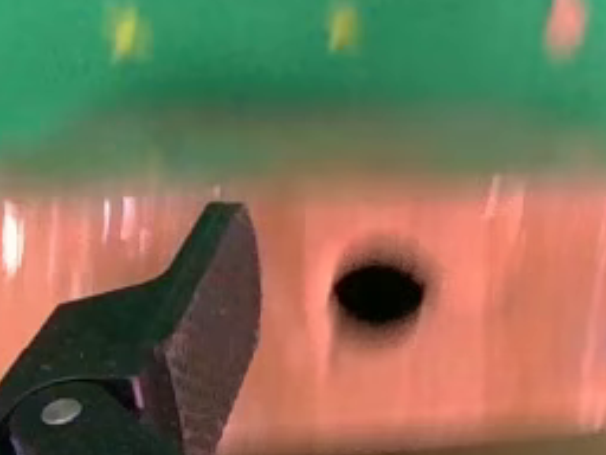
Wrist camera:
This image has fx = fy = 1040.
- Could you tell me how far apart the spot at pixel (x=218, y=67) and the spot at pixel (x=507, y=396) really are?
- About 0.260 m apart.
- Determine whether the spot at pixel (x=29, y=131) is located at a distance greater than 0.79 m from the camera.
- No.
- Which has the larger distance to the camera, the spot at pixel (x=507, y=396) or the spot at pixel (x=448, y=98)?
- the spot at pixel (x=448, y=98)
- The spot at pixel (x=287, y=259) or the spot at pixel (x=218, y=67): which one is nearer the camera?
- It looks like the spot at pixel (x=287, y=259) is nearer.
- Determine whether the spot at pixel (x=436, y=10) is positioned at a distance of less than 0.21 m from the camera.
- No.
